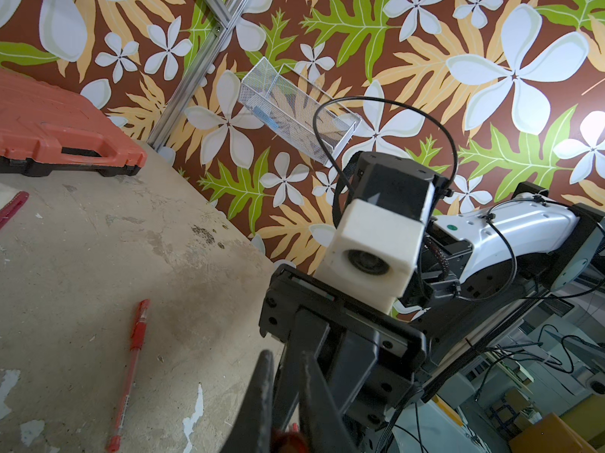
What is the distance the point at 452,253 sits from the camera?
0.887 feet

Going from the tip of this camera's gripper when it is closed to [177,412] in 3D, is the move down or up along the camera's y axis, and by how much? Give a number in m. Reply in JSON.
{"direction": "down", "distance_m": 0.125}

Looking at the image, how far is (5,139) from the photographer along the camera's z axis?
270 mm

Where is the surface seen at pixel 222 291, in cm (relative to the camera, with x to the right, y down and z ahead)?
(-14.2, 10.7, 43.9)

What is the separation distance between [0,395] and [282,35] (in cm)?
79.7

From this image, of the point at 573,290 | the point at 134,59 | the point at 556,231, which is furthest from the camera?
the point at 134,59

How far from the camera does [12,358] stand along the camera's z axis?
18.6cm

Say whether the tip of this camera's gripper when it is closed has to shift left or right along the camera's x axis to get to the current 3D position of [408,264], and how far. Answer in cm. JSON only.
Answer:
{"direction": "right", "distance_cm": 4.5}

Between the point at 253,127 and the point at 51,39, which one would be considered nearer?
the point at 51,39

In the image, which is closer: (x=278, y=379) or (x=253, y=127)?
(x=278, y=379)

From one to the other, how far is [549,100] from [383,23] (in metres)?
0.410

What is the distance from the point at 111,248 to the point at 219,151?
47.8 centimetres

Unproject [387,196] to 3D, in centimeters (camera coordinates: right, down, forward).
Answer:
(3.6, -1.2, 11.0)

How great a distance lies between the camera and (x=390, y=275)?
0.109 metres

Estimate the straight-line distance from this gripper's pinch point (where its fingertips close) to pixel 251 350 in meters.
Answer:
0.326

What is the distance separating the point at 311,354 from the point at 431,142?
68.7 centimetres

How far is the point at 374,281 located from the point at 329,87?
26.31 inches

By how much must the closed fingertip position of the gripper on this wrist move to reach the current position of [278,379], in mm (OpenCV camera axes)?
(-6, 24, 35)

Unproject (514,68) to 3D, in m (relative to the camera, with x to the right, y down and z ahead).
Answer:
(0.477, -0.336, 0.608)

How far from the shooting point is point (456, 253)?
0.891 feet

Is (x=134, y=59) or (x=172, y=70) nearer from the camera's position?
(x=134, y=59)

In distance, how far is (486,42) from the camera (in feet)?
1.996

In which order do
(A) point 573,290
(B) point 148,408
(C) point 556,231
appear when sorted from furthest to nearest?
(A) point 573,290 > (C) point 556,231 > (B) point 148,408

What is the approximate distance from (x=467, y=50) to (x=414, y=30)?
127 millimetres

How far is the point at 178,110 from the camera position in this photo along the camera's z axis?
73.0 cm

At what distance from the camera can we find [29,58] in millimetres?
390

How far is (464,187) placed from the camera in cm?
65.8
